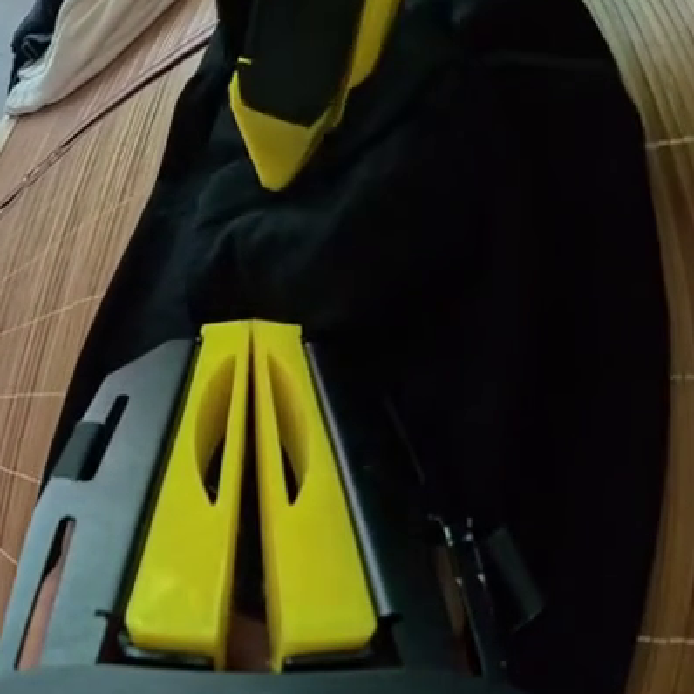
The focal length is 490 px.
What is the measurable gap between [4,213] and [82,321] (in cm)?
50.4

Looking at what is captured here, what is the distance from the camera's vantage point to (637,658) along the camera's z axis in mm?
102

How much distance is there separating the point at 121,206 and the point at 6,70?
2.05m

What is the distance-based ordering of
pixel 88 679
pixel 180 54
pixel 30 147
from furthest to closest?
1. pixel 30 147
2. pixel 180 54
3. pixel 88 679

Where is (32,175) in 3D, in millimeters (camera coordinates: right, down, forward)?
(-443, -251, 584)

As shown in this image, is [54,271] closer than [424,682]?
No

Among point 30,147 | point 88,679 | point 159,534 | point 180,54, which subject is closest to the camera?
point 88,679

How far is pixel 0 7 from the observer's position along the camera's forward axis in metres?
1.50

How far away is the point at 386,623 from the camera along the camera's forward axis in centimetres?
6.6

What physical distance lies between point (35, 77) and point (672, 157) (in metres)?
1.13

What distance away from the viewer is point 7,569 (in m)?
0.29

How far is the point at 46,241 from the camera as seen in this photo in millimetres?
434

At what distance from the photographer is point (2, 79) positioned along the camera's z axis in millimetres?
1557

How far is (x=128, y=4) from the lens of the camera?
44.7 centimetres

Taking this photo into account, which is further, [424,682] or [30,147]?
[30,147]

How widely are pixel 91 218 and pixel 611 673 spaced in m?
0.44

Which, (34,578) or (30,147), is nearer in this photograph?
(34,578)

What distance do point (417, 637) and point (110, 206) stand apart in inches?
15.18

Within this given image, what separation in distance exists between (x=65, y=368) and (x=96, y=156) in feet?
0.76

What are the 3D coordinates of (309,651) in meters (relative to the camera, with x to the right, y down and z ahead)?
(-0.004, 0.042, 0.061)

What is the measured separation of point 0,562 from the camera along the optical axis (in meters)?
0.30

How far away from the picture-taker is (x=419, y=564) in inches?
2.87

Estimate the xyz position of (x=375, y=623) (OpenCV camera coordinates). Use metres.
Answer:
(0.005, 0.039, 0.065)
